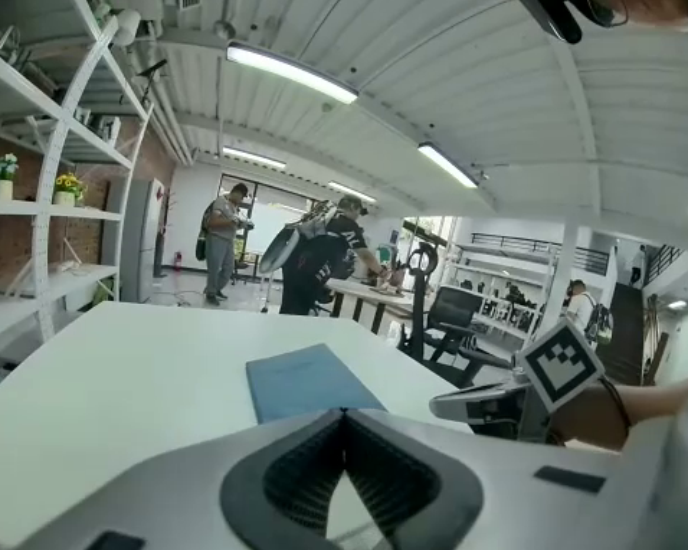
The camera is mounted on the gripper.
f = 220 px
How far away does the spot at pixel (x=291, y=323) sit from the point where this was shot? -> Maybe 62.0 cm.
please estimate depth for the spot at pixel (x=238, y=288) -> Its depth is about 405.4 cm.
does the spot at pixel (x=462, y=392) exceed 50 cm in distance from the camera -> no
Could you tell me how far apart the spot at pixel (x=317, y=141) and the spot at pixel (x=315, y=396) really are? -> Close to 407.3 cm.
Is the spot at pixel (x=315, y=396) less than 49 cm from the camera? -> yes
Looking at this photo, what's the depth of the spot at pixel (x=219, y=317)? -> I'd say 53.2 cm.
